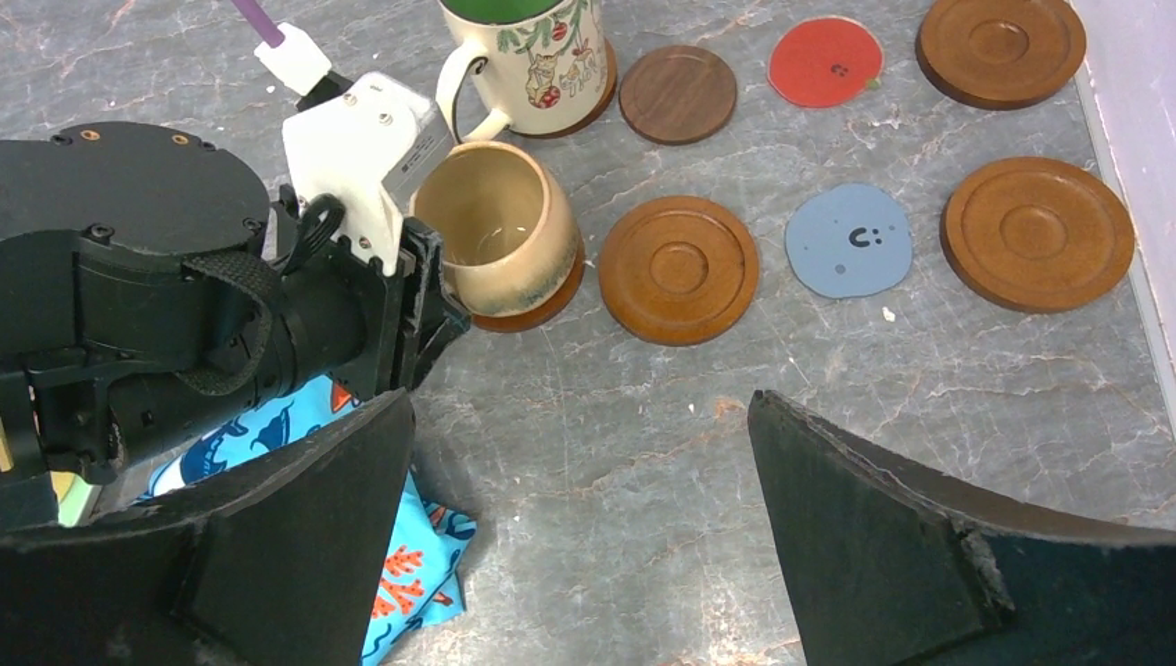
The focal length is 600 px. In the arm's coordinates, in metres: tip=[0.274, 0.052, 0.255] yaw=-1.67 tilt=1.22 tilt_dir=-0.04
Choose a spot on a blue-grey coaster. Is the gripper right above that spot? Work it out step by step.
Blue-grey coaster: at (846, 235)
Spot straight below the gripper: (636, 487)
Error right in the picture ~ 0.149 m
Error up in the picture ~ 0.168 m
Picture right, in the arm's axes = (cos(yaw), sin(yaw)) = (cos(-1.67), sin(-1.67)) = (-0.099, -0.995)
Picture up, in the arm's axes = (-sin(yaw), cos(yaw)) = (0.995, -0.099)
Move = error right * picture right + error up * picture up = 0.149 * (-0.099, -0.995) + 0.168 * (0.995, -0.099) = (0.152, -0.165) m
Goal = tip + move = (0.274, 0.052) + (0.152, -0.165) = (0.426, -0.113) m
Distance to move = sqrt(0.152**2 + (-0.165)**2) = 0.224 m
Lined up (within 0.02 m)? 0.224 >= 0.02, so no
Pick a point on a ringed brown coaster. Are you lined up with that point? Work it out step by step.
Ringed brown coaster: at (1035, 232)
Spot straight below the gripper: (636, 487)
Error right in the picture ~ 0.265 m
Error up in the picture ~ 0.159 m
Picture right, in the arm's axes = (cos(yaw), sin(yaw)) = (cos(-1.67), sin(-1.67)) = (-0.099, -0.995)
Picture up, in the arm's axes = (-sin(yaw), cos(yaw)) = (0.995, -0.099)
Move = error right * picture right + error up * picture up = 0.265 * (-0.099, -0.995) + 0.159 * (0.995, -0.099) = (0.132, -0.279) m
Goal = tip + move = (0.274, 0.052) + (0.132, -0.279) = (0.406, -0.227) m
Distance to move = sqrt(0.132**2 + (-0.279)**2) = 0.309 m
Lined up (within 0.02 m)? 0.309 >= 0.02, so no
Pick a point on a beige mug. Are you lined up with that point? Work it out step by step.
Beige mug: at (491, 200)
Spot straight below the gripper: (636, 487)
Error right in the picture ~ -0.086 m
Error up in the picture ~ 0.177 m
Picture right, in the arm's axes = (cos(yaw), sin(yaw)) = (cos(-1.67), sin(-1.67)) = (-0.099, -0.995)
Picture up, in the arm's axes = (-sin(yaw), cos(yaw)) = (0.995, -0.099)
Move = error right * picture right + error up * picture up = -0.086 * (-0.099, -0.995) + 0.177 * (0.995, -0.099) = (0.185, 0.068) m
Goal = tip + move = (0.274, 0.052) + (0.185, 0.068) = (0.459, 0.120) m
Distance to move = sqrt(0.185**2 + 0.068**2) = 0.197 m
Lined up (within 0.02 m)? 0.197 >= 0.02, so no
